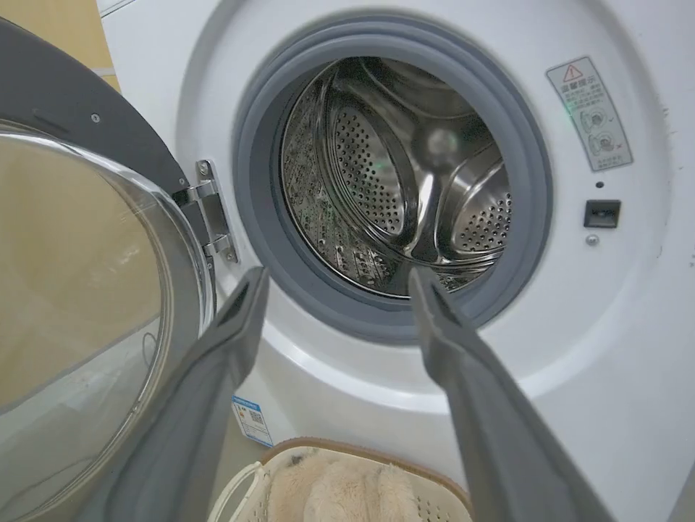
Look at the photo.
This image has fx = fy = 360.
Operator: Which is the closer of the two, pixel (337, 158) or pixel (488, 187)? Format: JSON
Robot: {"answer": "pixel (488, 187)"}
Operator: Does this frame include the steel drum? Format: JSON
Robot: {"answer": true}
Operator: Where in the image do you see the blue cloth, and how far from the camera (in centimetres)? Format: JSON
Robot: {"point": null, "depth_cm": null}
